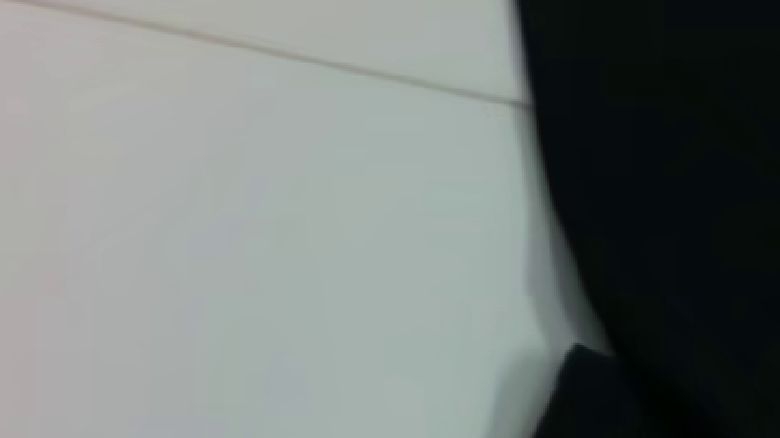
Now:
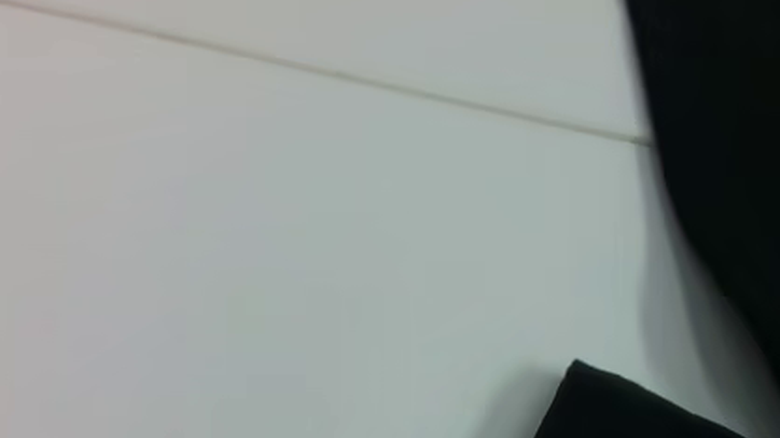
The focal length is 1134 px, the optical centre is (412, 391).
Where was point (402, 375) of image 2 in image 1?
[258, 355]
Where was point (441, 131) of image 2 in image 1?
[306, 94]
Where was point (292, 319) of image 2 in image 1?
[137, 298]
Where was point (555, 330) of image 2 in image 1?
[425, 303]
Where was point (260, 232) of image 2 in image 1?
[104, 204]
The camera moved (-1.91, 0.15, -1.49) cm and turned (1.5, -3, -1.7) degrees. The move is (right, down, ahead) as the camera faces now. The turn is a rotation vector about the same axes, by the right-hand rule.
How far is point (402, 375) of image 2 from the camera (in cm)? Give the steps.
In image 1: (258, 355)
Lens distortion: small
With the camera's turn undone = (258, 355) rotated by (-1.5, 3, 1.7) degrees = (319, 381)
Disparity in x = 319 - 402 = -83 px
Pixels from centre = 319 - 412 = -93 px
Depth = (focal length * move right - pixels from centre * move ahead) / disparity = (1134 * (-1.91) - (-93) * (-1.49)) / (-83) = (-2165.94 - 138.57) / (-83) = -2304.51 / (-83) = 27.8 cm
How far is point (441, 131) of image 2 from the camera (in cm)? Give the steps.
In image 1: (306, 94)
Lens distortion: small
With the camera's turn undone = (306, 94) rotated by (-1.5, 3, 1.7) degrees = (374, 124)
Disparity in x = 374 - 441 = -67 px
Pixels from centre = 374 - 412 = -38 px
Depth = (focal length * move right - pixels from centre * move ahead) / disparity = (1134 * (-1.91) - (-38) * (-1.49)) / (-67) = (-2165.94 - 56.62) / (-67) = -2222.56 / (-67) = 33.2 cm
